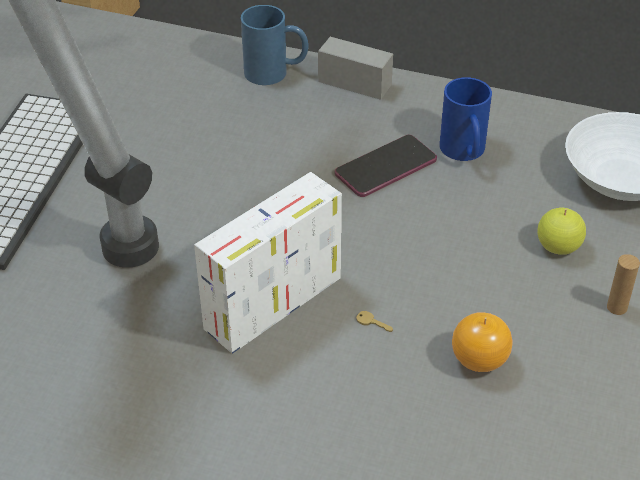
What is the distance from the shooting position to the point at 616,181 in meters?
1.680

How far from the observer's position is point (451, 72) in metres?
3.113

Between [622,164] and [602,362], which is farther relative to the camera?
[622,164]

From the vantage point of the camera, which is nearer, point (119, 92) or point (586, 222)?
point (586, 222)

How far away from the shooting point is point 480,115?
1.666 metres

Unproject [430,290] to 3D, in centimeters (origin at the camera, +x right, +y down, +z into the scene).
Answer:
(14.7, 6.7, 153.2)

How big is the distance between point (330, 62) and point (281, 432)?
68.4 cm

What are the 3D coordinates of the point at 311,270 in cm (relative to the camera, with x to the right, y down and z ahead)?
(-1.1, 3.9, 148.4)

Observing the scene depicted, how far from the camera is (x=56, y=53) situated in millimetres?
1278

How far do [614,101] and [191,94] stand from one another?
1537mm

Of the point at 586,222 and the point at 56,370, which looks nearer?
the point at 56,370

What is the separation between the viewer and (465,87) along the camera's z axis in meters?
1.707

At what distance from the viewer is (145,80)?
73.44 inches

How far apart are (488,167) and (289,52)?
0.420 meters

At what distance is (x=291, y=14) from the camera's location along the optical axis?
3.315 m

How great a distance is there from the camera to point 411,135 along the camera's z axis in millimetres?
1750

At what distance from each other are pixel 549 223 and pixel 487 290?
12.4cm
